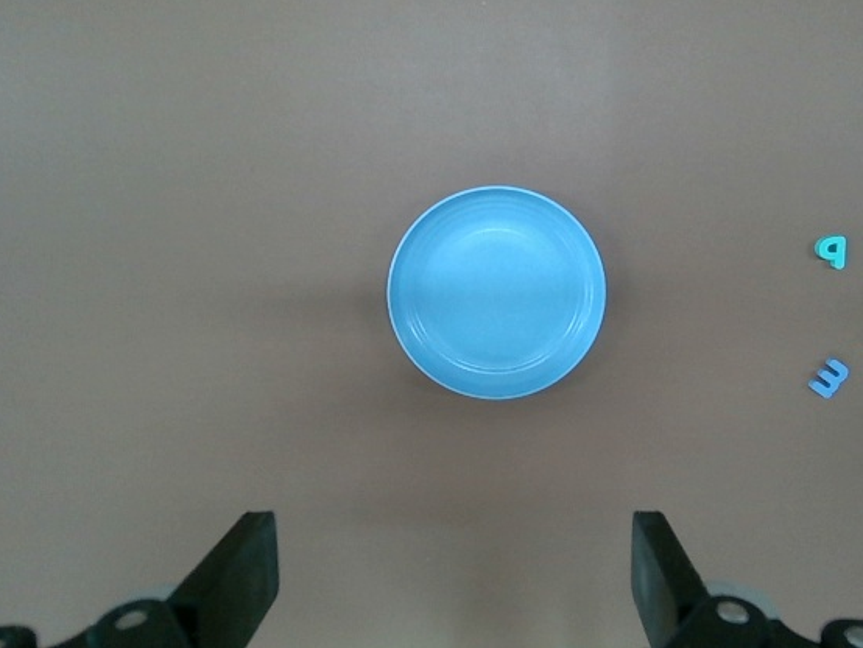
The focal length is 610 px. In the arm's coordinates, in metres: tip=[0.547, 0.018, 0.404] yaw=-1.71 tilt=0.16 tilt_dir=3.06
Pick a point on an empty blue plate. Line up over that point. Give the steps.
Empty blue plate: pixel (497, 295)
Spot straight below the gripper: (478, 257)
Error right in the picture ≈ 0.017 m
Error up in the picture ≈ -0.035 m
Picture right, in the arm's axes = (cos(yaw), sin(yaw)) = (cos(-1.71), sin(-1.71)) = (-0.139, -0.990)
Picture up, in the arm's axes = (-sin(yaw), cos(yaw)) = (0.990, -0.139)
Move = error right · picture right + error up · picture up = 0.017 · (-0.139, -0.990) + (-0.035) · (0.990, -0.139) = (-0.037, -0.012) m
Goal = tip + move = (0.547, 0.018) + (-0.037, -0.012) = (0.510, 0.006) m
Length of the move = √((-0.037)² + (-0.012)²) = 0.039 m
Lined up before the move (within 0.02 m)? 0.039 ≥ 0.02, so no
